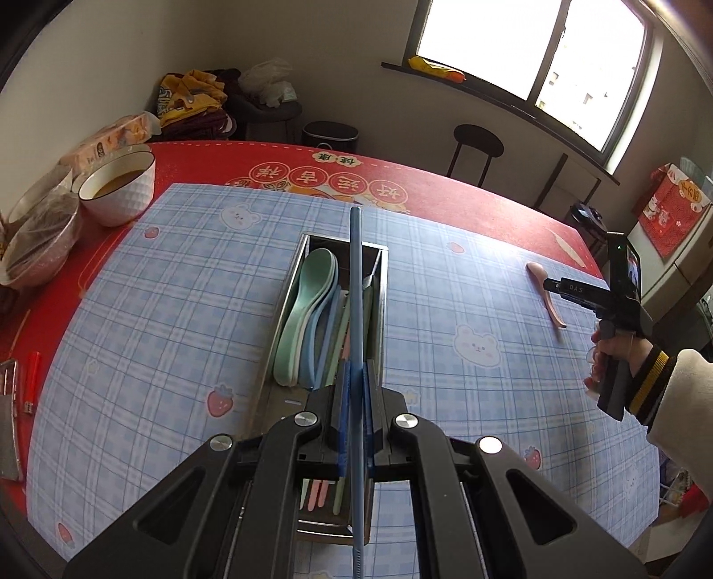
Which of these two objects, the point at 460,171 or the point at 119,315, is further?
the point at 460,171

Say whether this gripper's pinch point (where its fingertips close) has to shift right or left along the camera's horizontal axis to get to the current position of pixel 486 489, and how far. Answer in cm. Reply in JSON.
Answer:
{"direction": "right", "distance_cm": 3.4}

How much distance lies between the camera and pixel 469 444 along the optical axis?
0.071 m

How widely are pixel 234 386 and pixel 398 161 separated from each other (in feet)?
4.103

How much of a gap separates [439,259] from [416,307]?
0.326ft

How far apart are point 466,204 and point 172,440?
584 mm

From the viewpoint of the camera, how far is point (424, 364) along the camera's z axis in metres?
0.265

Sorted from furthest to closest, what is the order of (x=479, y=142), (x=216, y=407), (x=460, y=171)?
(x=460, y=171)
(x=479, y=142)
(x=216, y=407)

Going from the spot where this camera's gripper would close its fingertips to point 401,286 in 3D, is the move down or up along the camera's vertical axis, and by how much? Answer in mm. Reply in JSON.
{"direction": "up", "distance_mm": 46}

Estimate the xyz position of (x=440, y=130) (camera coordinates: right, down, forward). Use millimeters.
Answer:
(394, -757, 1045)

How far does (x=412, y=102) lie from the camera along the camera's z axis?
0.962 m

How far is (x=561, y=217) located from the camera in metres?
1.282

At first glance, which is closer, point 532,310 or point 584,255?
point 532,310

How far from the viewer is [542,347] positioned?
305 mm

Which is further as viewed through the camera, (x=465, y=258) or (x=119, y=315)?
(x=465, y=258)

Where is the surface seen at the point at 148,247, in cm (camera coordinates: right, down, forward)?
(-27.8, -6.5, 28.9)

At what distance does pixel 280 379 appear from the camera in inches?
8.49

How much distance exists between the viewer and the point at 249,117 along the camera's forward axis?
775mm

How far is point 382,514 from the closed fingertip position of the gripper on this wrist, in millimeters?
149

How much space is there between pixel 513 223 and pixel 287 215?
17.76 inches

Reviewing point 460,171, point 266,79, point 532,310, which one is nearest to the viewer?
point 532,310

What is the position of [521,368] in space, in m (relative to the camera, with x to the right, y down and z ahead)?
(0.202, 0.087, 0.280)

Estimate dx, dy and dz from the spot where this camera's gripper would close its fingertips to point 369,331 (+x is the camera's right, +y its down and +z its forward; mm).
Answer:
(14, -2, 129)

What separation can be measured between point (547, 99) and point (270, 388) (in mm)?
1720

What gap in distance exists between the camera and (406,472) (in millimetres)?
66

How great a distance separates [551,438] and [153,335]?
1.480 feet

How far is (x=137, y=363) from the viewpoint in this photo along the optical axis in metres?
0.202
